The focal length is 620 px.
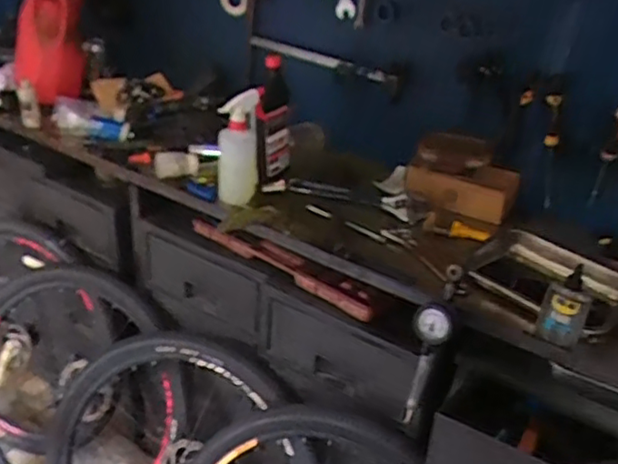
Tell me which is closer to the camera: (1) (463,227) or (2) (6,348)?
(1) (463,227)

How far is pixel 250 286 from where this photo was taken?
1263 millimetres

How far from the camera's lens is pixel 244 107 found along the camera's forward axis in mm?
1179

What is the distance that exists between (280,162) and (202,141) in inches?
8.63

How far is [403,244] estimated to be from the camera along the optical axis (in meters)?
1.161

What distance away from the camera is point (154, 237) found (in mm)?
1356

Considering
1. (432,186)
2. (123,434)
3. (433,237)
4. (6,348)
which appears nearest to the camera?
(433,237)

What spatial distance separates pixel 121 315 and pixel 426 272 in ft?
2.498

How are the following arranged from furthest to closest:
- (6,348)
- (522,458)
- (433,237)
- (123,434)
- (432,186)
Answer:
1. (123,434)
2. (6,348)
3. (432,186)
4. (433,237)
5. (522,458)

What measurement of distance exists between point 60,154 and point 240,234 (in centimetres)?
50.5

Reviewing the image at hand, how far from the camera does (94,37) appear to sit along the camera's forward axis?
5.808ft

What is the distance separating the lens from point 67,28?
5.217 feet

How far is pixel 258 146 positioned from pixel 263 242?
0.656 feet

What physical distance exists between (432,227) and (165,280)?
616 millimetres

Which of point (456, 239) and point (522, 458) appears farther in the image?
point (456, 239)

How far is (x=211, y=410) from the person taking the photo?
5.030ft

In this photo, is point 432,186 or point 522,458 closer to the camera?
point 522,458

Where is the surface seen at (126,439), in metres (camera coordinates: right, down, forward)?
(-0.521, 0.594, 1.783)

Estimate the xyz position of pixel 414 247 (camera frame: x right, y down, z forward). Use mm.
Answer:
(195, 29, 1148)

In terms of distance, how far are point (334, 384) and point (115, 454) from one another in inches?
29.06

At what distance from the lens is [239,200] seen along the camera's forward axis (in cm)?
124.9

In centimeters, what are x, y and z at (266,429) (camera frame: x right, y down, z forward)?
(-8.0, 37.6, 118.7)

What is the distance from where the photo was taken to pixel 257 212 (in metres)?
1.152
